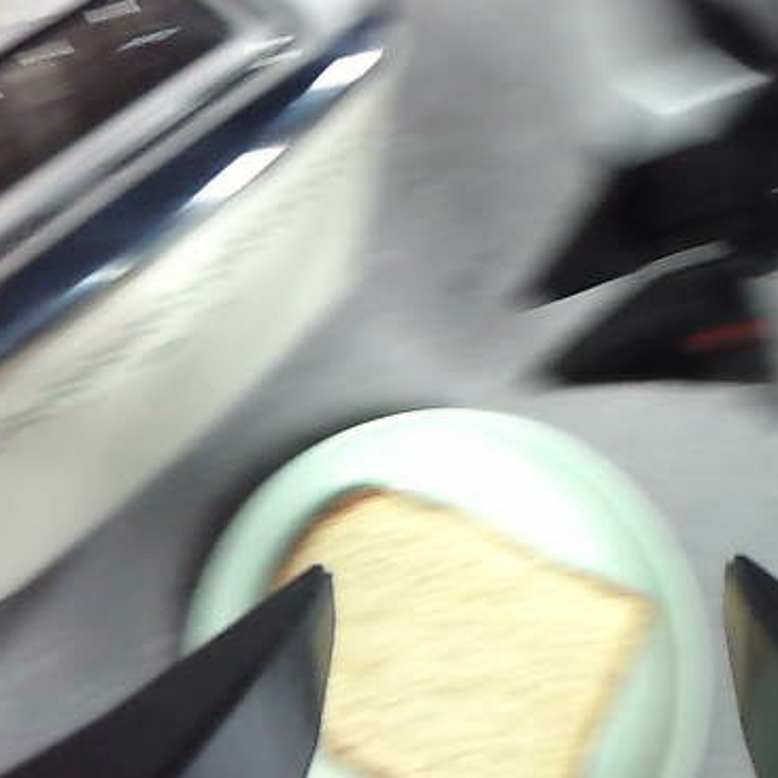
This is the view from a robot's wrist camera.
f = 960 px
the toaster lateral side relative to the gripper = left
the pale mint-green plate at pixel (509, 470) left or right of hand = left
planar fingertip move to the slice at pixel (481, 653) (cm) = left: 2.2, down: 18.3
TCP to the slice at pixel (481, 653) along tool axis (cm) = 22.4
the toaster distance to camera (cm) = 25.3
the pale mint-green plate approach depth from the fingertips (cm) = 29.4
